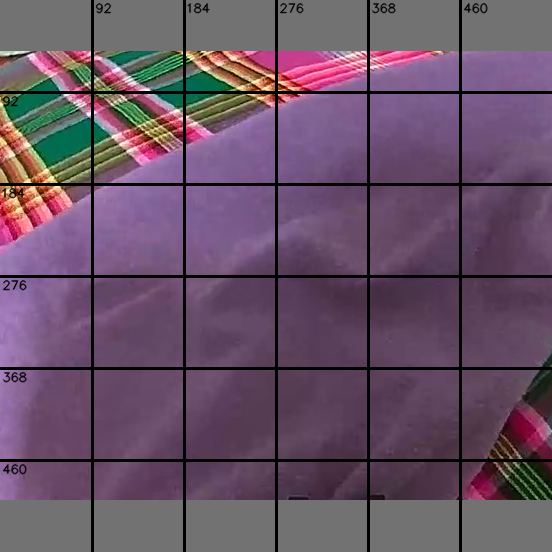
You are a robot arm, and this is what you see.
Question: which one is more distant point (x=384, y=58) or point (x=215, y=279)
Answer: That's point (x=384, y=58).

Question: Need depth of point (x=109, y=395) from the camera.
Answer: 5.2 inches or so.

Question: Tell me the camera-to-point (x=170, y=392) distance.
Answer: Close to 5.2 inches.

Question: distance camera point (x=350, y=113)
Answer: I'd say 6.8 inches.

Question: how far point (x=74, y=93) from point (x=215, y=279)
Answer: 8.3 inches or so.

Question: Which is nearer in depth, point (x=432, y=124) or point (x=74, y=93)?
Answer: Pretty sure it's point (x=432, y=124).

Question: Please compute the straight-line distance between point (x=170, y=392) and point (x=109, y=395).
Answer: My estimate is 0.7 inches.

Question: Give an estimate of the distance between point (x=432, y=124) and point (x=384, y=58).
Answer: Estimated: 6.4 inches.

